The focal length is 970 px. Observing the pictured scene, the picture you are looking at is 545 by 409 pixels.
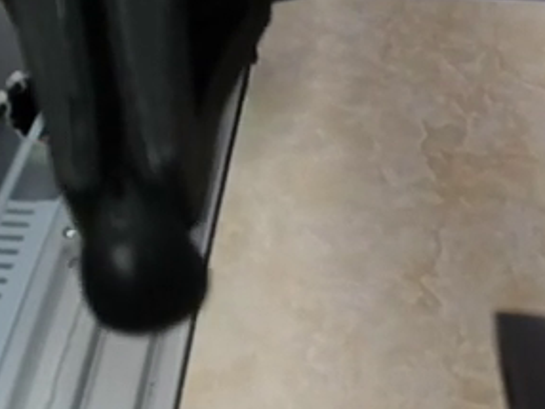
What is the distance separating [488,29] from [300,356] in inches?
13.41

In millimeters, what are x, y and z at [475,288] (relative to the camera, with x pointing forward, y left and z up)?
(510, -108, -45)

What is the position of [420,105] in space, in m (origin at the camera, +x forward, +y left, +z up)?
(0.633, -0.097, 0.065)

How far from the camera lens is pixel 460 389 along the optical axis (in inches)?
18.11

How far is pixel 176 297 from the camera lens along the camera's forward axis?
12.0cm

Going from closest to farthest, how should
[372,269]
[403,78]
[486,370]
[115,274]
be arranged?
1. [115,274]
2. [486,370]
3. [372,269]
4. [403,78]

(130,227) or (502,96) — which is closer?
(130,227)

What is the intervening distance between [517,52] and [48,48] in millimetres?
596

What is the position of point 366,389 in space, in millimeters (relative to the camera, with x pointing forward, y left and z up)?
(462, -45, -89)

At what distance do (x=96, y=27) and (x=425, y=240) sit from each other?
423 millimetres

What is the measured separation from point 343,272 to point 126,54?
1.323ft

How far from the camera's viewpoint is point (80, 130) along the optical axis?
0.124 metres

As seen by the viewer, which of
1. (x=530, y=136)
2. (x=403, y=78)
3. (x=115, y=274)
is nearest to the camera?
(x=115, y=274)

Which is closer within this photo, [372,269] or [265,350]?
[265,350]

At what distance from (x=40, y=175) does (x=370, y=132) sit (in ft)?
0.676

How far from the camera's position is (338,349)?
48.2 cm

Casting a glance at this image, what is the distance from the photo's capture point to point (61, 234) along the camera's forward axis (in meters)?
0.545

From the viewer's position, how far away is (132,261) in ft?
0.389

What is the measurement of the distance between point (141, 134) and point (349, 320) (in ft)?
1.256

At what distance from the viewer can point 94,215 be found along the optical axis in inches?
4.81

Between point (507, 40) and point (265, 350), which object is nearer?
point (265, 350)

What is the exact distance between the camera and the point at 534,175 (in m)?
0.578

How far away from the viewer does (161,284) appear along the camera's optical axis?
119 millimetres
